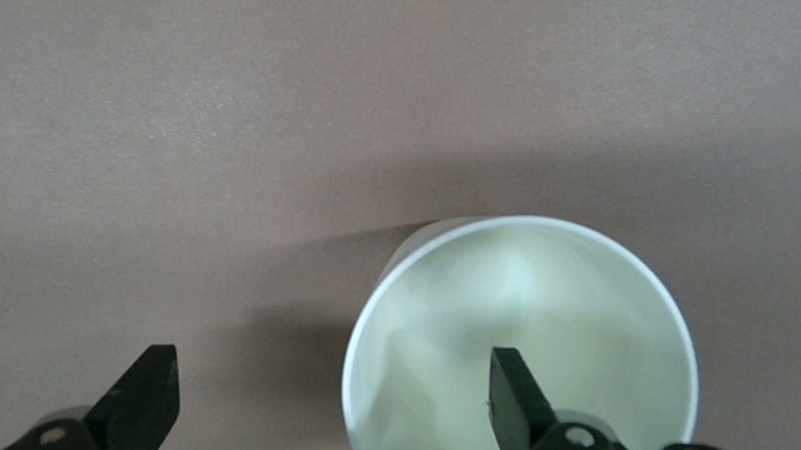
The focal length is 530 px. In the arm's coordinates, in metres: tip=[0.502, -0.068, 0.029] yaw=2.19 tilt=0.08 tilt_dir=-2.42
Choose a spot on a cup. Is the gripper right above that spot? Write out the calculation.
Cup: pixel (541, 286)
Going straight down, the gripper lands at: (340, 341)
Gap right in the picture: about 0.073 m
Gap up in the picture: about 0.022 m
Picture right, in the arm's axes = (cos(yaw), sin(yaw)) = (cos(2.19), sin(2.19)) = (-0.580, 0.814)
Picture up, in the arm's axes = (-sin(yaw), cos(yaw)) = (-0.814, -0.580)
Move = gap right * picture right + gap up * picture up = 0.073 * (-0.580, 0.814) + 0.022 * (-0.814, -0.580) = (-0.060, 0.047) m
New position = tip + move = (0.502, -0.068) + (-0.060, 0.047) = (0.442, -0.021) m
Length of the move = sqrt((-0.060)^2 + 0.047^2) = 0.076 m
Lined up (within 0.02 m)? 0.076 >= 0.02, so no
